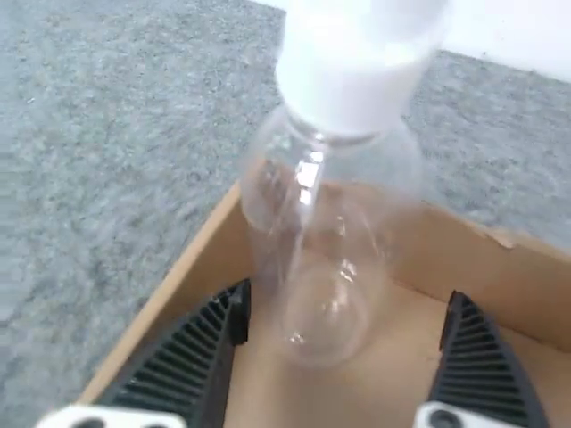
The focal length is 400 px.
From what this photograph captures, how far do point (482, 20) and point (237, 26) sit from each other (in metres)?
0.162

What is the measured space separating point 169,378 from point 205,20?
0.273 m

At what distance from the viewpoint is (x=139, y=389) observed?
0.084 m

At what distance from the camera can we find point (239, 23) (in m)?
0.291

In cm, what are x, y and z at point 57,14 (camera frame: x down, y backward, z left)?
(-14.9, -30.3, 16.8)

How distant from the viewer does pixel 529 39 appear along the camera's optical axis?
0.838ft

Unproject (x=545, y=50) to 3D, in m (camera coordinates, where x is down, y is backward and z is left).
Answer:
(-0.103, -0.256, -0.167)

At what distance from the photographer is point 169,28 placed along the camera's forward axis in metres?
0.291

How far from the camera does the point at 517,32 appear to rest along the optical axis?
25.5 cm

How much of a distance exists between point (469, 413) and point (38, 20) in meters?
0.361

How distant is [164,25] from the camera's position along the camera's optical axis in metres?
0.293

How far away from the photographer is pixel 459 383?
0.084 meters

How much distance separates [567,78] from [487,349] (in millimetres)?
245

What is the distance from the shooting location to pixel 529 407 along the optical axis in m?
0.076

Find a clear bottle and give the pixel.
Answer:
(333, 223)

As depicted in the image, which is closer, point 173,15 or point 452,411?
point 452,411

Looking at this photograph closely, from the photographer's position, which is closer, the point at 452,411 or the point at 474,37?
the point at 452,411

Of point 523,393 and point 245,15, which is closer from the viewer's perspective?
point 523,393
